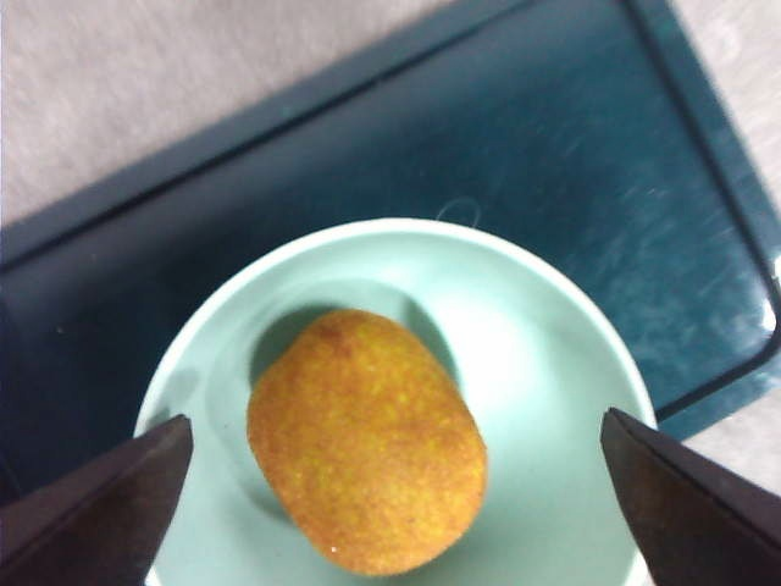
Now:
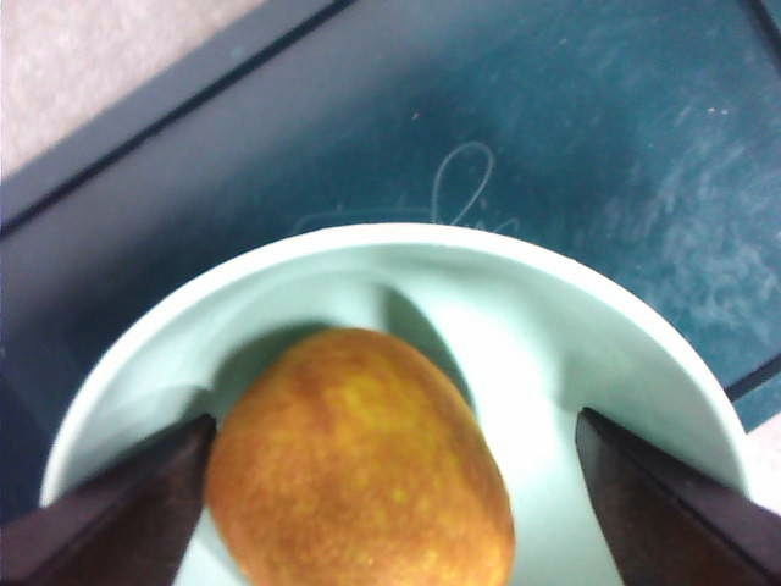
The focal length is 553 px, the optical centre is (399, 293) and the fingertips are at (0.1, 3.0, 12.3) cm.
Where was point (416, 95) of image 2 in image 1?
[423, 158]
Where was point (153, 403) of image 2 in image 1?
[205, 377]
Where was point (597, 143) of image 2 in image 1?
[562, 208]
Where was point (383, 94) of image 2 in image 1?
[397, 153]
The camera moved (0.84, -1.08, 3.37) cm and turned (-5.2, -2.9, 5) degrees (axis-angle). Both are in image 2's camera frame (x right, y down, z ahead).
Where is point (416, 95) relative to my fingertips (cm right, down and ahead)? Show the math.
Same point in image 1: (423, 158)
Lens distortion: small
Corrected for the turn = (423, 158) rotated by (5.2, 2.9, -5) degrees = (438, 100)
Shift in x = 438 - 416 = 22 px
Pixels from centre = 438 - 399 = 39 px
Depth = (focal length × move right - pixels from centre × move ahead) / shift = (553 × 0.84 - 39 × 3.37) / 22 = (464.52 - 131.43) / 22 = 333.09 / 22 = 15.1 cm
Right of the camera = (x - centre x) × depth / focal length = (416 - 399) × 15.1 / 553 = 0.5 cm
Down from the camera = (y - centre y) × depth / focal length = (95 - 293) × 15.1 / 553 = -5.4 cm
From the fingertips = (right, down, depth) - fingertips = (0.5, -5.4, 15.1) - (0.1, 3.0, 12.3) = (0.4, -8.4, 2.8) cm
Is that point where the fingertips would close? no
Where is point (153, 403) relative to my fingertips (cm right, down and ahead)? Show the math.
Same point in image 1: (205, 377)
Lens distortion: small
Corrected for the turn = (205, 377) rotated by (5.2, 2.9, -5) degrees = (243, 340)
Shift in x = 243 - 153 = 90 px
Pixels from centre = 243 - 399 = -156 px
Depth = (focal length × move right - pixels from centre × move ahead) / shift = (553 × 0.84 - (-156) × 3.37) / 90 = (464.52 - (-525.72)) / 90 = 990.24 / 90 = 11.0 cm
Right of the camera = (x - centre x) × depth / focal length = (153 - 399) × 11.0 / 553 = -4.9 cm
Down from the camera = (y - centre y) × depth / focal length = (403 - 293) × 11.0 / 553 = 2.2 cm
From the fingertips = (right, down, depth) - fingertips = (-4.9, 2.2, 11.0) - (0.1, 3.0, 12.3) = (-5.0, -0.8, -1.3) cm
Is that point where the fingertips would close? maybe
